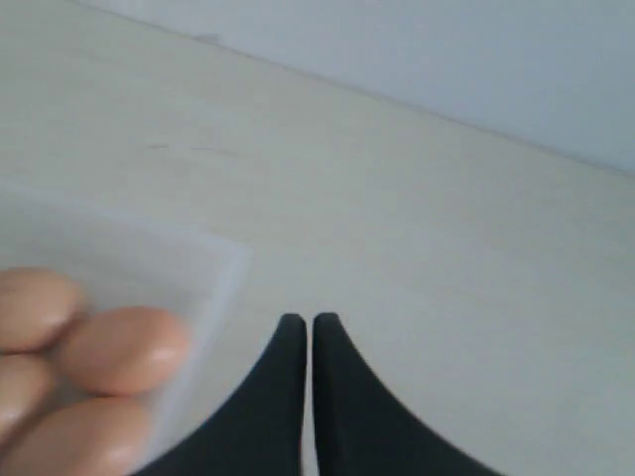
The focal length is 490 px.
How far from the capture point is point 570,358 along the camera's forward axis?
0.328 meters

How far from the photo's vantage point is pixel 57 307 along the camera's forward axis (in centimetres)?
23.8

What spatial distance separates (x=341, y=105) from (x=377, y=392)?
0.355 metres

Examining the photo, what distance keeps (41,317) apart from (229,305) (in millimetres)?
100

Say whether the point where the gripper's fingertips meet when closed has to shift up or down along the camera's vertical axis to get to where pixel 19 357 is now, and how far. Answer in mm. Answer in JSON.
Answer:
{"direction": "down", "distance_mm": 33}

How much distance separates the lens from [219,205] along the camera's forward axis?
33.5 centimetres

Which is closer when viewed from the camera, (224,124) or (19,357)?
(19,357)

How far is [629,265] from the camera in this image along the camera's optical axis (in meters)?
0.378

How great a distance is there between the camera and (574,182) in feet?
1.355

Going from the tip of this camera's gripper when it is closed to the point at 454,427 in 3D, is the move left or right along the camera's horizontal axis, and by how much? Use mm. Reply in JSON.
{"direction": "right", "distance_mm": 82}

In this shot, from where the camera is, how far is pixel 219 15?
40.7 centimetres

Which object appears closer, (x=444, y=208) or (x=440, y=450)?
(x=440, y=450)

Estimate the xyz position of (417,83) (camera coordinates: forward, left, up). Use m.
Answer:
(0.411, -0.085, 0.112)

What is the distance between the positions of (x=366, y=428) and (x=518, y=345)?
0.946ft

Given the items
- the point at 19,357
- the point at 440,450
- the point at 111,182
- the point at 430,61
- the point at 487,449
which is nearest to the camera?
the point at 440,450

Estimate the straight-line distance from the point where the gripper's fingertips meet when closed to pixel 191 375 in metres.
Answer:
0.174

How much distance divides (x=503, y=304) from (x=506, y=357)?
0.037 meters

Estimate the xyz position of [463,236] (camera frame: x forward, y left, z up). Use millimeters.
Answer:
(362, -109, -14)

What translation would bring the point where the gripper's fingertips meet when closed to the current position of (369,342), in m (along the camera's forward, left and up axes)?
(0.182, -0.034, -0.045)

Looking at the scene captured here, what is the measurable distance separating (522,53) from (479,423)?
262 mm

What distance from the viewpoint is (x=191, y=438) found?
0.227ft

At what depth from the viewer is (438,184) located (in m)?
0.384

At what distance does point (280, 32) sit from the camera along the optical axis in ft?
1.328

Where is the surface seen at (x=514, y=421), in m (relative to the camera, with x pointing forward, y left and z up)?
(0.298, -0.120, -0.124)

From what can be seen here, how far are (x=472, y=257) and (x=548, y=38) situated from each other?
0.166 m

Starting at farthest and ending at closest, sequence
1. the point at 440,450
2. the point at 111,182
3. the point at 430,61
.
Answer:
the point at 430,61, the point at 111,182, the point at 440,450
